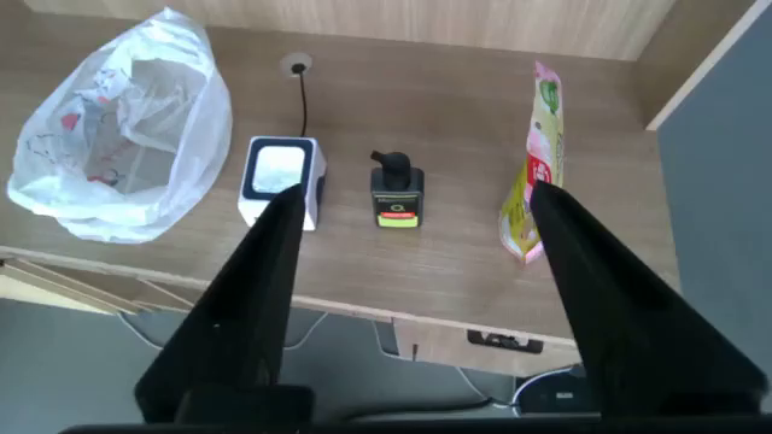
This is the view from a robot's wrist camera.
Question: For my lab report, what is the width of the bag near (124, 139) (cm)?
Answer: Roughly 30.2 centimeters

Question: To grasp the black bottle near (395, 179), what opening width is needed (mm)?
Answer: Roughly 61 millimeters

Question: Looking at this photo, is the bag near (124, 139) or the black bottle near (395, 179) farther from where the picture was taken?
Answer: The bag

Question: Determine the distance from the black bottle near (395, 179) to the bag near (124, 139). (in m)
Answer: Roughly 0.457 meters

